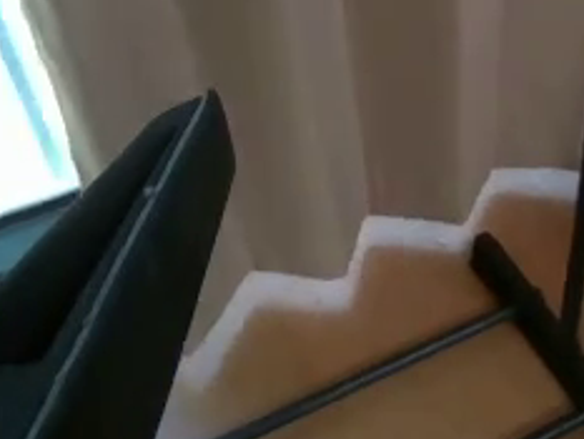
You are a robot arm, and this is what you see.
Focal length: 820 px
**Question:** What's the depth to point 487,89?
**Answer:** 102.2 centimetres

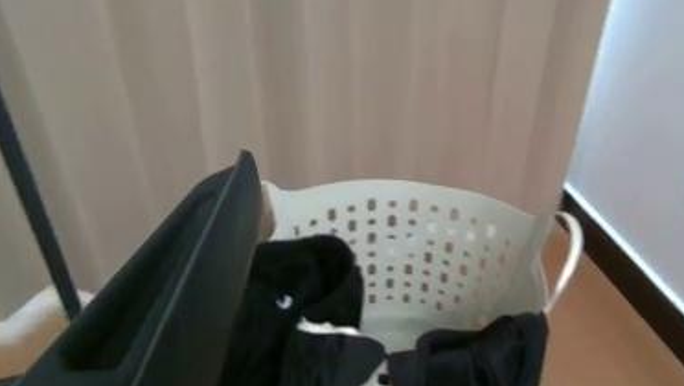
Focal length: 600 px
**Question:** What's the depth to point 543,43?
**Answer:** 112.4 centimetres

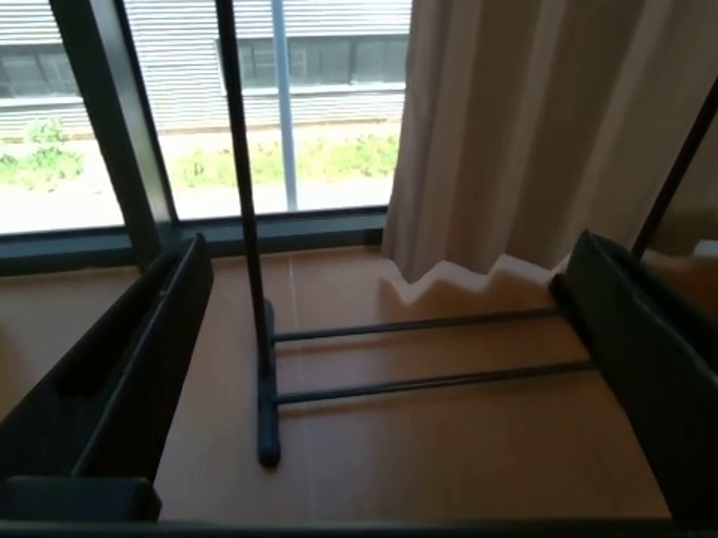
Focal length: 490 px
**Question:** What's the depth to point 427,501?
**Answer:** 82.6 centimetres

